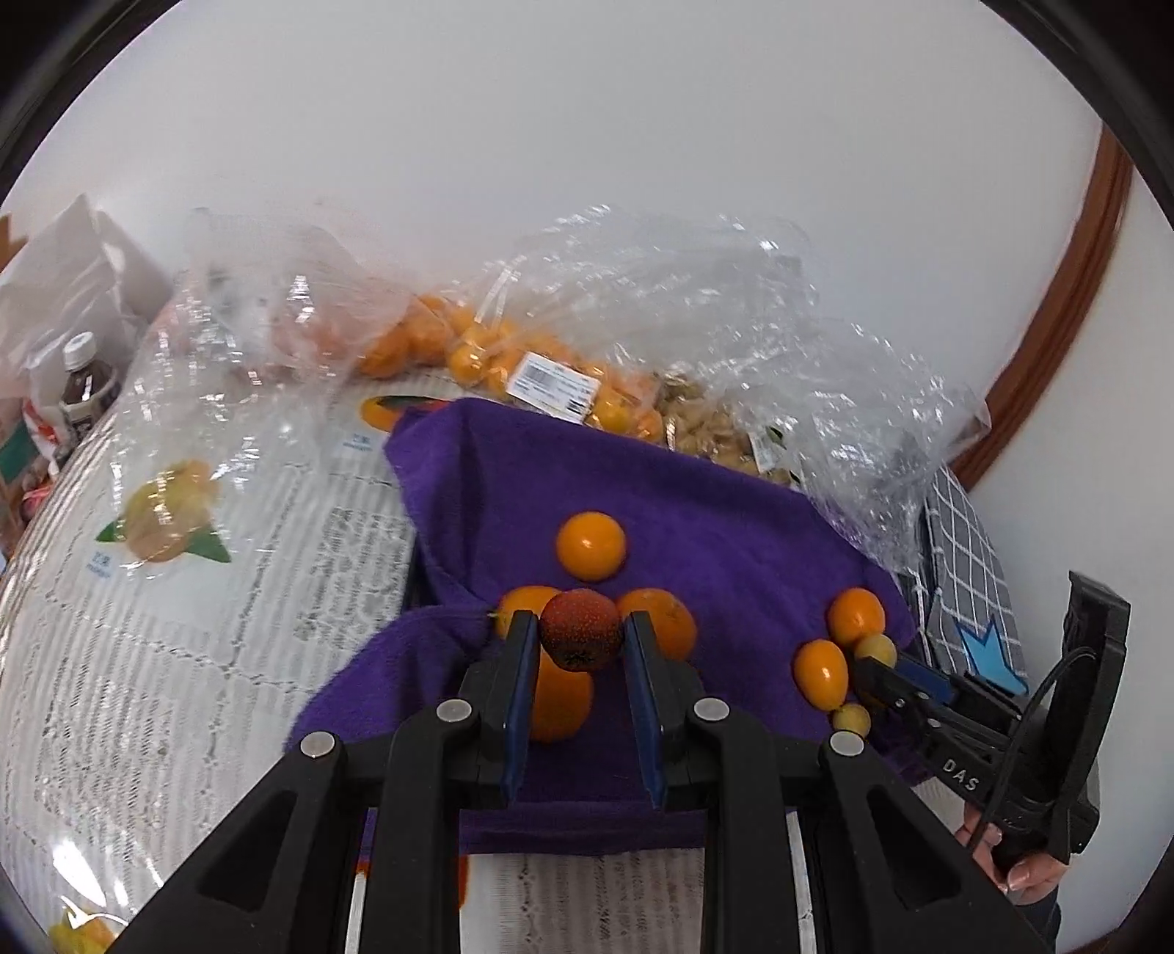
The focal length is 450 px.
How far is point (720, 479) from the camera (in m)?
0.29
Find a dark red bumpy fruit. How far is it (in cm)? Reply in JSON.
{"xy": [580, 630], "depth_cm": 11.9}
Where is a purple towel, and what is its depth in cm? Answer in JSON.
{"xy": [697, 528], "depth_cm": 29.1}
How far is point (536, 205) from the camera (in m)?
0.31
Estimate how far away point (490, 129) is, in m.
0.26
